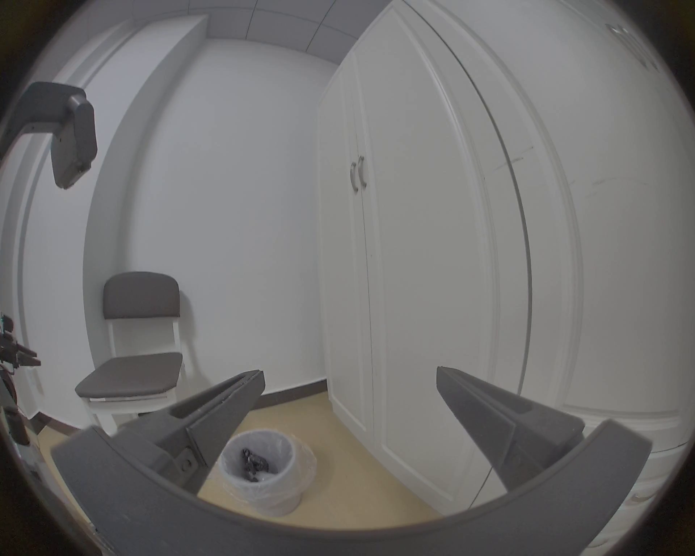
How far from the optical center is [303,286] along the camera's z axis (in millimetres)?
1070

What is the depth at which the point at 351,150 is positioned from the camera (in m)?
0.583

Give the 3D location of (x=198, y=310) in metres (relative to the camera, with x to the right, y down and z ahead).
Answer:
(-0.743, 0.161, 0.778)

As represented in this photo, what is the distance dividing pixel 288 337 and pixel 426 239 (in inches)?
35.98

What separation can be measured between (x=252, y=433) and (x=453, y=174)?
87.1cm

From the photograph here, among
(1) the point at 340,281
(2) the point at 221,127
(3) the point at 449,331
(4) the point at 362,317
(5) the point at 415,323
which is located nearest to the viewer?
(3) the point at 449,331

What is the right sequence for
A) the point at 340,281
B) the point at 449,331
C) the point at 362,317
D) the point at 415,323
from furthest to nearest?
1. the point at 340,281
2. the point at 362,317
3. the point at 415,323
4. the point at 449,331

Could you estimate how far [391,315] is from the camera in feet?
1.533

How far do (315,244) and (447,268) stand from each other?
89.6 centimetres

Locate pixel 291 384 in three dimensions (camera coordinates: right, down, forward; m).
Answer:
(-0.334, 0.625, 0.995)

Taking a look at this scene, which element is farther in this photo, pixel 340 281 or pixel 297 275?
pixel 297 275

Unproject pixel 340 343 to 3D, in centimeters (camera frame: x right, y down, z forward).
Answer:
(-2.8, 25.8, 72.5)

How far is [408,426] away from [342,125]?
1054mm

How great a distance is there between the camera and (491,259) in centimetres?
25.0

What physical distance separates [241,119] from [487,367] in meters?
1.607

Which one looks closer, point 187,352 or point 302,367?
point 187,352

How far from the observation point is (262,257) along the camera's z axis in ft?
3.136

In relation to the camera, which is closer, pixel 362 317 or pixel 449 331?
pixel 449 331

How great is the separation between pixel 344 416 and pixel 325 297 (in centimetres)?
56.3

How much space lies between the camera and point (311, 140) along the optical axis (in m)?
1.112

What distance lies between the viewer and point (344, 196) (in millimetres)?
644

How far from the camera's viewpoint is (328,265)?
78.8 cm

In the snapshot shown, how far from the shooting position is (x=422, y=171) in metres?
0.349
